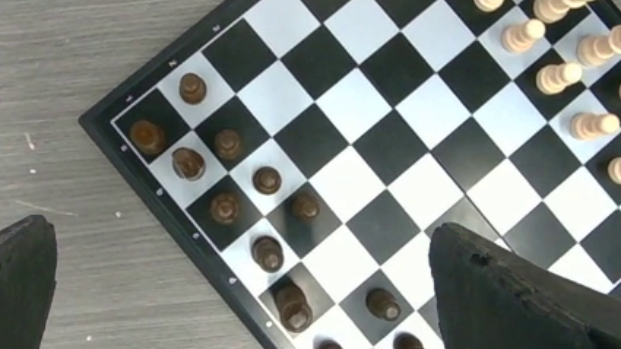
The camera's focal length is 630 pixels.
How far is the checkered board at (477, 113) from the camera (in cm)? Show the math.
Physical size: about 28.2 cm
Opposite edges: (236, 314), (611, 2)
Apparent size = sqrt((611 - 236)^2 + (314 - 2)^2) = 488 px
Depth = focal length * physical size / apparent size = 630 * 28.2 / 488 = 36.4 cm
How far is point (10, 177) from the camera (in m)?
0.37
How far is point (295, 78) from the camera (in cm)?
35.8
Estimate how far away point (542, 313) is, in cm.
9.1
